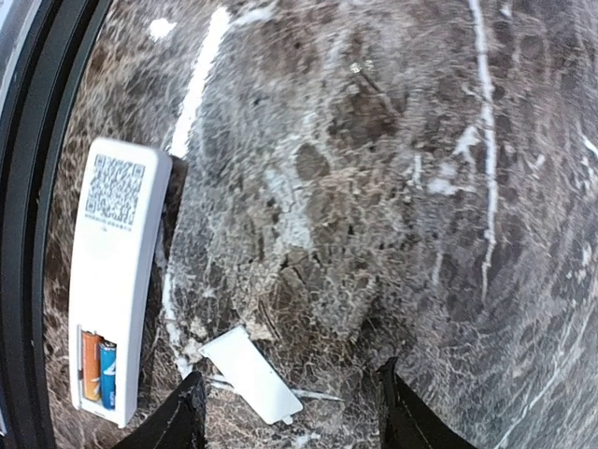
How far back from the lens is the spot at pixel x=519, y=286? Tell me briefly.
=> Looks like 154 millimetres.
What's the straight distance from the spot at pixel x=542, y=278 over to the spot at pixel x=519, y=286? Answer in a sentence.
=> It comes to 21 millimetres.
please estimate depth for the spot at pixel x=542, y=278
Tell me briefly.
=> About 154 millimetres from the camera.
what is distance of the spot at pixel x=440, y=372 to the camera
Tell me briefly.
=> 158 millimetres, roughly.
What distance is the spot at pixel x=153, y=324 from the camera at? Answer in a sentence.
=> The camera is 149 millimetres from the spot at pixel x=153, y=324.
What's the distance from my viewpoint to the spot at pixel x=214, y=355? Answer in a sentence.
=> It's roughly 152 millimetres from the lens.
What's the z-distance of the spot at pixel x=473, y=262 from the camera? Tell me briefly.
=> Close to 151 millimetres.
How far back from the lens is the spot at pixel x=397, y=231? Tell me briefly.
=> Somewhere near 147 millimetres.
